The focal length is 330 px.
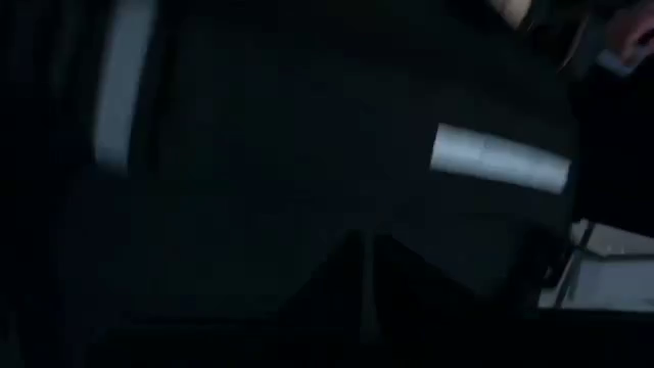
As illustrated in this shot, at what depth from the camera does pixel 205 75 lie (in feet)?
0.43

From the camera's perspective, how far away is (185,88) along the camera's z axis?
0.13 meters

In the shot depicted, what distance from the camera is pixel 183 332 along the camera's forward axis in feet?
0.11

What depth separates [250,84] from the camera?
0.14 m

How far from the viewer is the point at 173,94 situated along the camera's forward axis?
129 mm

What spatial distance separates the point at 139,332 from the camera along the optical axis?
0.113 ft

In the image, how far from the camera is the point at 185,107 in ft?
0.43

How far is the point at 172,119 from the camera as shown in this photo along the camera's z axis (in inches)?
5.16
